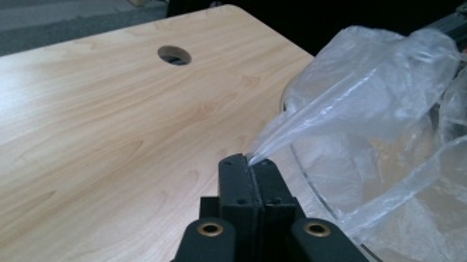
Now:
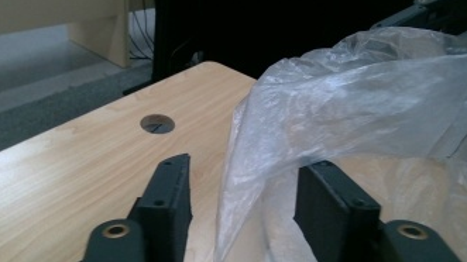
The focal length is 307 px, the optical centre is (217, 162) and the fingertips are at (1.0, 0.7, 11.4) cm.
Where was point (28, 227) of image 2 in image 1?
[43, 126]
